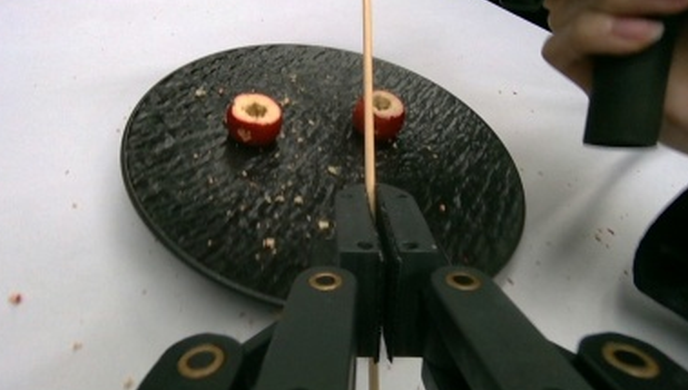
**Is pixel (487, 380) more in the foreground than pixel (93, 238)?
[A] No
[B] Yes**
B

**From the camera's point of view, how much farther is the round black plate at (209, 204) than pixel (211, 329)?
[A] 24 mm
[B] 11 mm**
A

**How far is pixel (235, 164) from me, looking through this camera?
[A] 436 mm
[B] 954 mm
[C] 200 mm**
C

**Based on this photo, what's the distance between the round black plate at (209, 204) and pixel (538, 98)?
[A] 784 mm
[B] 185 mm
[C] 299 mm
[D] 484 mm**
C

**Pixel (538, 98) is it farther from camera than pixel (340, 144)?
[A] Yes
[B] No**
A

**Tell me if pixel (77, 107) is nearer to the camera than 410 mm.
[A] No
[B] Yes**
B

